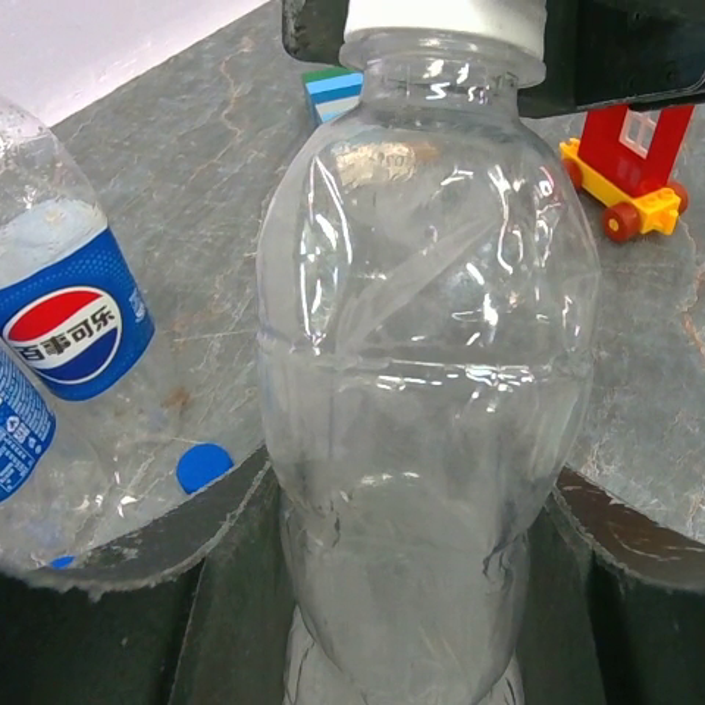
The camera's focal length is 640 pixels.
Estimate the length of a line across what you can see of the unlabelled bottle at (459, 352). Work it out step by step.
Actual size ≈ 4.9 cm
Edge pixels: (259, 352), (592, 352)
Apparent size = 592 - 259 = 333 px
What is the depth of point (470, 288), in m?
0.084
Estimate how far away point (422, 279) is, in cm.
8.3
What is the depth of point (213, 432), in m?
0.378
